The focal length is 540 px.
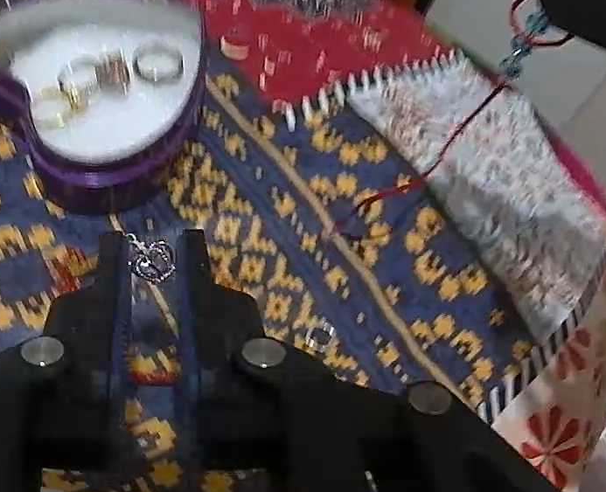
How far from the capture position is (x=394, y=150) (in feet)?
0.780

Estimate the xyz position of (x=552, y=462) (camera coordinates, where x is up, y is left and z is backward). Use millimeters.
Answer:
(-96, -110, -198)

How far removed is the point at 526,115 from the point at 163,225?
8.88 inches

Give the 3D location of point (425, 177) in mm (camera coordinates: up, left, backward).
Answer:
(28, -55, -235)

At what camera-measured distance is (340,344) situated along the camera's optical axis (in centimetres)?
19.5

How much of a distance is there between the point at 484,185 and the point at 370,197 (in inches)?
2.50

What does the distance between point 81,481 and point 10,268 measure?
0.261 feet

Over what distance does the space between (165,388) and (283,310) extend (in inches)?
2.01

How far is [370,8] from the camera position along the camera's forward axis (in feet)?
1.029

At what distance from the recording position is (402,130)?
245 mm

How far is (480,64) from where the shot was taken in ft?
1.090

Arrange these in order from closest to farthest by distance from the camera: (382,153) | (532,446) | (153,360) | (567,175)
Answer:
1. (153,360)
2. (532,446)
3. (382,153)
4. (567,175)

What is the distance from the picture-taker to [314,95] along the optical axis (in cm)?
24.8

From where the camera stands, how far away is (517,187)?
0.841ft

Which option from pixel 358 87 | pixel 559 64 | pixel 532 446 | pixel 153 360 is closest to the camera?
pixel 153 360

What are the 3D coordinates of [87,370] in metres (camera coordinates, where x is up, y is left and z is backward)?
(-0.020, 0.031, -0.076)

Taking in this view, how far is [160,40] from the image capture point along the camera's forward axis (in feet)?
0.689

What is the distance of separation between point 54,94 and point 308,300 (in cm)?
12.5

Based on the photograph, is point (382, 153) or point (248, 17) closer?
point (382, 153)

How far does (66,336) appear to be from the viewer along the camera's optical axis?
0.271ft

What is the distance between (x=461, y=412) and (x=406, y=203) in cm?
15.6

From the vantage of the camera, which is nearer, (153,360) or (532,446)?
(153,360)

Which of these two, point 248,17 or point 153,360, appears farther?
point 248,17
